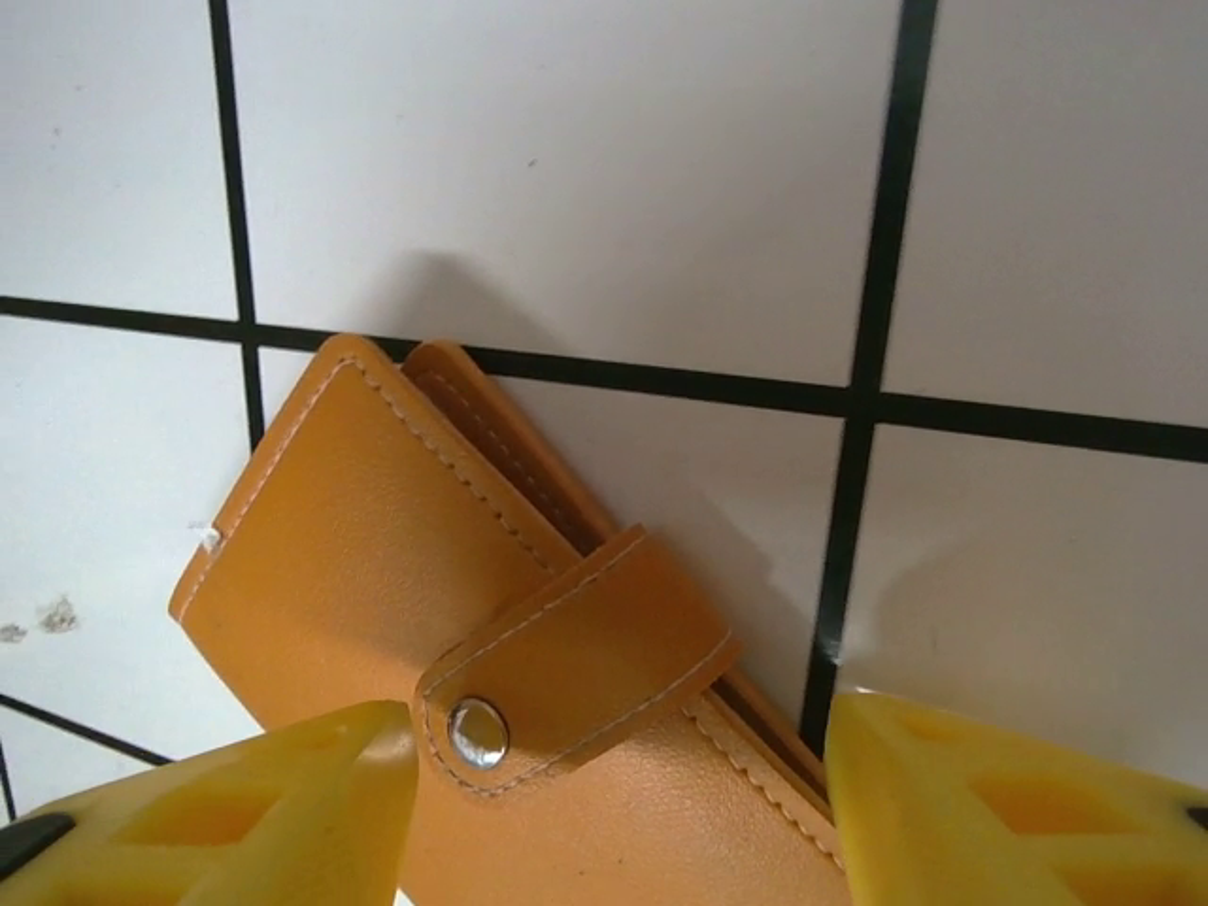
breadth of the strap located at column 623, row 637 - 2.1 cm
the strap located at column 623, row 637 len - 4.4 cm
